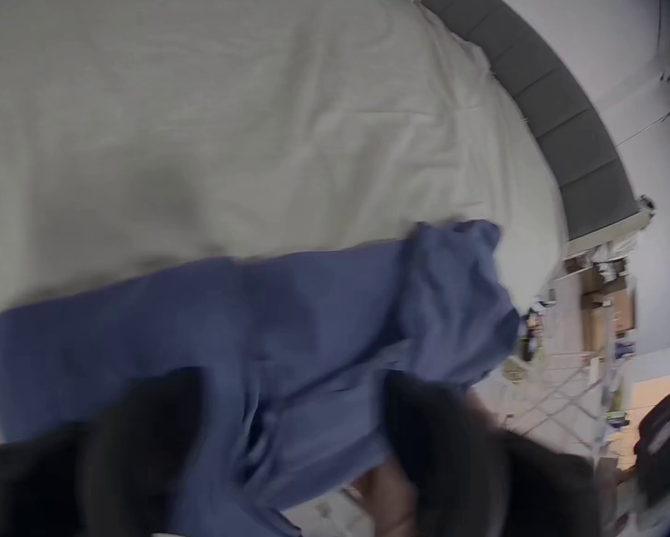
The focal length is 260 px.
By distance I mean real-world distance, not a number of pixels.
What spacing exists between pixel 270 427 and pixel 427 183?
286 mm

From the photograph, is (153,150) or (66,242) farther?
(153,150)

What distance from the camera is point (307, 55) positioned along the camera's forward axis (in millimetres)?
239

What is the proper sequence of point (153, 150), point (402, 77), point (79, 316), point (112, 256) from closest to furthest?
point (79, 316)
point (112, 256)
point (153, 150)
point (402, 77)

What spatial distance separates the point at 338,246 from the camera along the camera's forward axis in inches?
7.87

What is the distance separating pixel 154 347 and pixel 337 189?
0.18 m

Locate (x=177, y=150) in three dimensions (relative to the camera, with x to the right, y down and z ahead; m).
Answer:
(-0.110, -0.085, 0.148)

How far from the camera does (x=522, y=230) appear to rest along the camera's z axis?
413 mm

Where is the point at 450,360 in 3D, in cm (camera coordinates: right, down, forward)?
(9.6, 7.5, 19.4)

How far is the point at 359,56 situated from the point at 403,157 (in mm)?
182

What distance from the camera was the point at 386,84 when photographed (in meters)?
0.30

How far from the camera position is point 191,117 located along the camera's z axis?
15.7cm

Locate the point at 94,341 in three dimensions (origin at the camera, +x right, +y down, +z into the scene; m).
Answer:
(-0.130, 0.042, 0.096)

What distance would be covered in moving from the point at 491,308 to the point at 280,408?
0.21m

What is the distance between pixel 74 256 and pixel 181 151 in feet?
0.34

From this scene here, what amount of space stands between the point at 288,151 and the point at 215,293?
0.422ft

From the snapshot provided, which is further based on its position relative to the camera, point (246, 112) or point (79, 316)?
point (246, 112)

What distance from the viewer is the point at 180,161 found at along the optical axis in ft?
0.49

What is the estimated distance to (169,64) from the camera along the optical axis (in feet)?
0.50

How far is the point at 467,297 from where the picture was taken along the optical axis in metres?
0.23

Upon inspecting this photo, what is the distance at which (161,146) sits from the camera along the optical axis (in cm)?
14.2

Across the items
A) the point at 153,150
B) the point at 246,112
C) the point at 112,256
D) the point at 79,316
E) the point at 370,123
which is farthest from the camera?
the point at 370,123

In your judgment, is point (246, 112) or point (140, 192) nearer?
point (140, 192)
